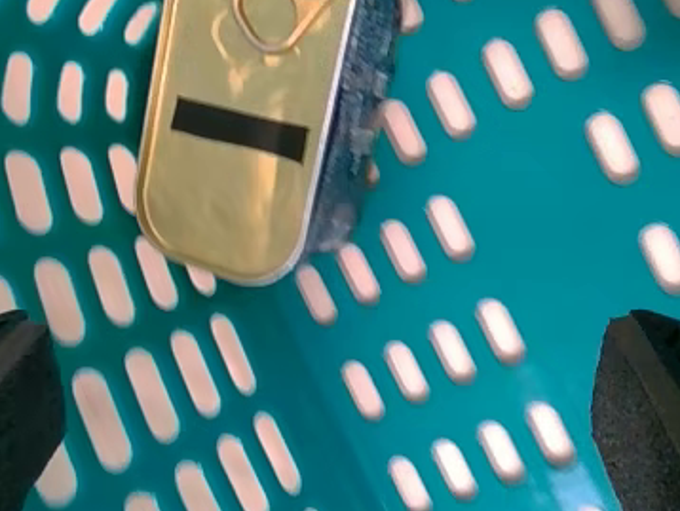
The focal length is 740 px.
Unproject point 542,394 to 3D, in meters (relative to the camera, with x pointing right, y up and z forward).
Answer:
(0.066, -0.045, 0.239)

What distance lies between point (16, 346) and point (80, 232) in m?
0.107

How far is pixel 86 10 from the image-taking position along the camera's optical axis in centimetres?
21.7

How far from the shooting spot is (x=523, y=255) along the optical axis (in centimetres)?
23.6

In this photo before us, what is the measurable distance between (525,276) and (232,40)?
11.5 cm

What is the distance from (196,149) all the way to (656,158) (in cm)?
13.6

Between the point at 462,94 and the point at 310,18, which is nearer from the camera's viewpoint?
the point at 310,18

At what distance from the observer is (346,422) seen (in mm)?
263

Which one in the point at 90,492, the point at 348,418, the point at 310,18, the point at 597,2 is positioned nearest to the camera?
the point at 90,492

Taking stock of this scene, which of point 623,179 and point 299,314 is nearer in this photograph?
point 623,179

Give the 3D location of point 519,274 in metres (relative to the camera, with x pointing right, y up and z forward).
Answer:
(0.058, -0.006, 0.237)

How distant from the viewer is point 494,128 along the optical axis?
0.768ft

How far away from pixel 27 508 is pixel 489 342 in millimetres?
144

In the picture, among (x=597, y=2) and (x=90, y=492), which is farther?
(x=597, y=2)

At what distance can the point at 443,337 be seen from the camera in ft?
0.814

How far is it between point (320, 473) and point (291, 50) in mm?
135

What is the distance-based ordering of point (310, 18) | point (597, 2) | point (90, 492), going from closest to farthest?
point (90, 492) → point (310, 18) → point (597, 2)

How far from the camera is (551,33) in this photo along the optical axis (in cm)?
22.5

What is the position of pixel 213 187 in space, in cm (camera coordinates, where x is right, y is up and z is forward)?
(-3.6, 2.0, 21.5)

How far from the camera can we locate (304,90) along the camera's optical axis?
20.2cm

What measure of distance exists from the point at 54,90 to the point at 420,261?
123 millimetres

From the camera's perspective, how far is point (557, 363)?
236 mm

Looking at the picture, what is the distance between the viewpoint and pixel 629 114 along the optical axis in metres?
0.219
